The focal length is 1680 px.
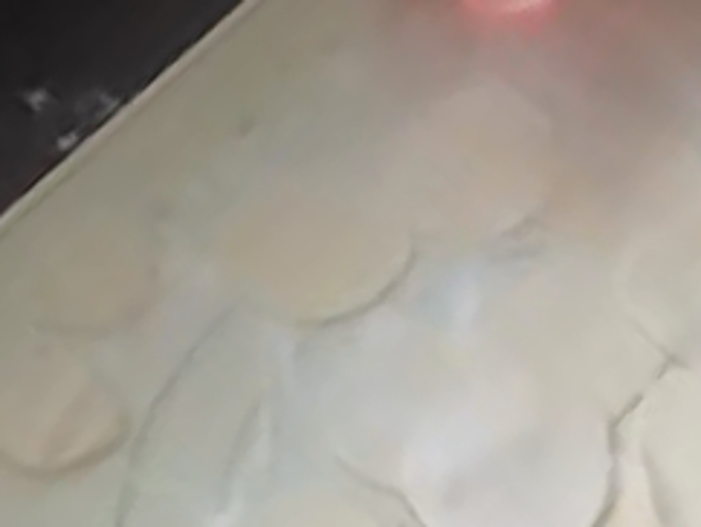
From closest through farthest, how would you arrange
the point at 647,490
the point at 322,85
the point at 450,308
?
1. the point at 647,490
2. the point at 450,308
3. the point at 322,85

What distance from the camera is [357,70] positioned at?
0.667 m

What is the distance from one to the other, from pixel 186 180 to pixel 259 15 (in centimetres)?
8.7

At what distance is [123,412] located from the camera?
22.78 inches

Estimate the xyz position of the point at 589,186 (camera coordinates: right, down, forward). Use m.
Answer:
(0.089, -0.028, 0.620)

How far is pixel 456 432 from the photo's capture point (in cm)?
55.7

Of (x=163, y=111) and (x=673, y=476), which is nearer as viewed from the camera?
(x=673, y=476)

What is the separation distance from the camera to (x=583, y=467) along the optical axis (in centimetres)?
54.5

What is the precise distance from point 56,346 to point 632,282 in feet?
0.662

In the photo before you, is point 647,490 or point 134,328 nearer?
point 647,490

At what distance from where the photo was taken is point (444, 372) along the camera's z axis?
573 millimetres

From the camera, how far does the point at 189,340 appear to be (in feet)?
1.958

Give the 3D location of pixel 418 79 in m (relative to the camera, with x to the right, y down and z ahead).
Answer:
(0.027, -0.072, 0.661)

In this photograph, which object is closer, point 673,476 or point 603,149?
point 673,476

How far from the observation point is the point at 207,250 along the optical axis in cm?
62.2

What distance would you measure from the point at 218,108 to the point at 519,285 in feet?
0.490

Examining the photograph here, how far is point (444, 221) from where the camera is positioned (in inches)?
24.37

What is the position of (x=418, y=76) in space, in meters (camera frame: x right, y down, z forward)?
(0.027, -0.073, 0.662)

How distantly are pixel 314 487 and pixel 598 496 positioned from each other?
3.63 inches

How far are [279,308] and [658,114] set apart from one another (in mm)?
167

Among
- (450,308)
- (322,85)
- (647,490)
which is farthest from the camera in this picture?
(322,85)

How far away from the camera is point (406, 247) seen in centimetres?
61.5

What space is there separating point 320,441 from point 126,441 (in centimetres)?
6.5
